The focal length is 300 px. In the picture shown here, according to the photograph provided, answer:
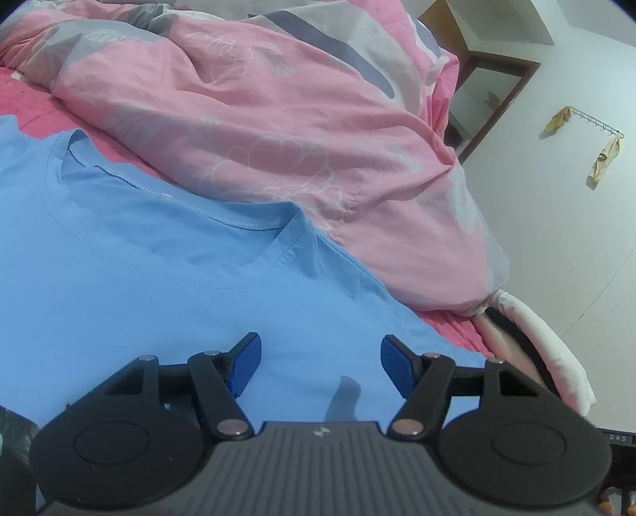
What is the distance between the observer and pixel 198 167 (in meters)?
0.211

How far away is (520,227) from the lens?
131.8 centimetres

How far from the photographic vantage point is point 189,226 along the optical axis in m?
0.188

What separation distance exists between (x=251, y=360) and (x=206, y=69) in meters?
0.310

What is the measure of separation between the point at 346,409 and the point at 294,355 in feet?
0.135

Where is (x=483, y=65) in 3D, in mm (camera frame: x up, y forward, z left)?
(1866, 1905, -1492)

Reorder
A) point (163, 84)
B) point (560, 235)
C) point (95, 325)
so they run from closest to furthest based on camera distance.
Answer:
point (95, 325)
point (163, 84)
point (560, 235)

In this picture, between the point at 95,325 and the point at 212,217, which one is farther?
the point at 212,217

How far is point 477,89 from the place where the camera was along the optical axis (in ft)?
6.835

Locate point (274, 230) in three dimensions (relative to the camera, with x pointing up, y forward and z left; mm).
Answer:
(30, 231, 36)

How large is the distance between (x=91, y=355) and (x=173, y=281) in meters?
0.061

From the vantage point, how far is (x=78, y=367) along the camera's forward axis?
0.076 metres

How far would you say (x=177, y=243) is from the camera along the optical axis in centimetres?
16.5

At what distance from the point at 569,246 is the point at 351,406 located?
1493 mm

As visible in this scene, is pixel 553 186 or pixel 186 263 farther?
pixel 553 186

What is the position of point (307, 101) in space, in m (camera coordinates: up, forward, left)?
(0.184, 0.287, 0.014)

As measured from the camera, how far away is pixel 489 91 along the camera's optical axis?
1.973 meters

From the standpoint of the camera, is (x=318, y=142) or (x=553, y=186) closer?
(x=318, y=142)

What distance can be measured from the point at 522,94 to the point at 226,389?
2385mm

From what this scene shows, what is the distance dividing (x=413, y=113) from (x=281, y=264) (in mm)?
407

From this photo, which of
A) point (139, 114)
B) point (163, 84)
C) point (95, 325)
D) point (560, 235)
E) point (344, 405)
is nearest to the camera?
point (95, 325)

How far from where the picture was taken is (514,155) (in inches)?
57.04

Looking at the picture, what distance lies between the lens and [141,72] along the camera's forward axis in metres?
0.200
